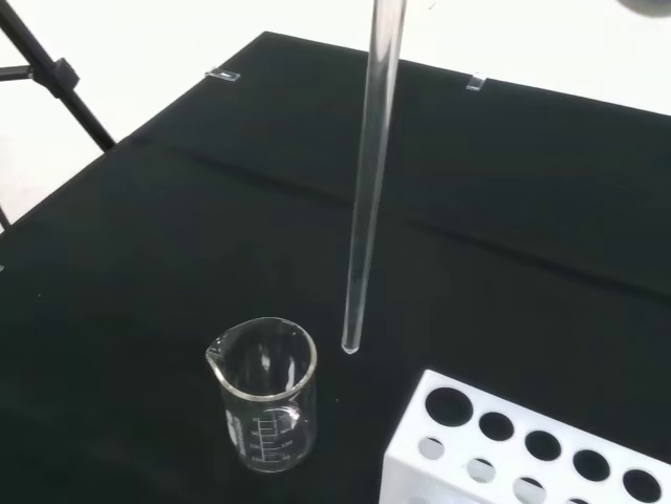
Depth to pixel (x=482, y=85), please. Use centimeters.
90.0

How far is pixel (x=83, y=245) from me, looking through this camera (centimeters)?
64.8

Tell me how far into the scene pixel (x=578, y=379) sits, measured from the camera. Use centimeters.
53.0

How much more remote from the camera is pixel (x=233, y=194) than pixel (x=55, y=301) (centimeters)?
12.1

How far away from the viewer does pixel (x=276, y=365) sit (centimeters)?
46.8

Work out how far pixel (x=538, y=344) is from the camera's viewpoint. Use centimeters.
55.7

How far are pixel (x=538, y=344) and pixel (x=83, y=245) from each other (centimeters)?
44.7

